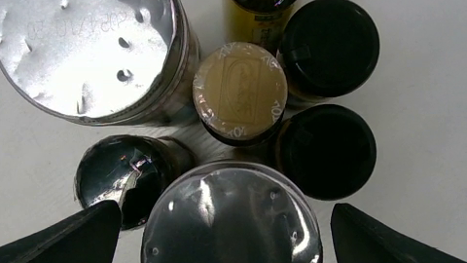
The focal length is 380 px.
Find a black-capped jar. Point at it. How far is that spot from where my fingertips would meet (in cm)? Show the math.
Where the fingertips would meet: pixel (225, 210), depth ≈ 14.9 cm
Black-capped jar: pixel (328, 56), depth ≈ 15.4 cm
Ahead = object depth − fingertip depth = 15.4 − 14.9 = 0.5 cm
Right of the fingertips ≈ 4.2 cm
Down from the fingertips ≈ -6.2 cm
Distance = √(ahead² + right² + down²) = √(0.5² + 4.2² + (-6.2)²) = 7.5 cm
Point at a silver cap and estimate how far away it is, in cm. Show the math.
Pixel: (233, 255)
Edges: (141, 252), (321, 252)
Apparent size = 321 − 141 = 180 px
Physical size ≈ 5.5 cm
Depth = focal length × physical size / apparent size = 380 × 5.5 / 180 = 11.6 cm
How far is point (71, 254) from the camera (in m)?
0.108
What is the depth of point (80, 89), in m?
0.112
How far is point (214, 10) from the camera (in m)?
0.255
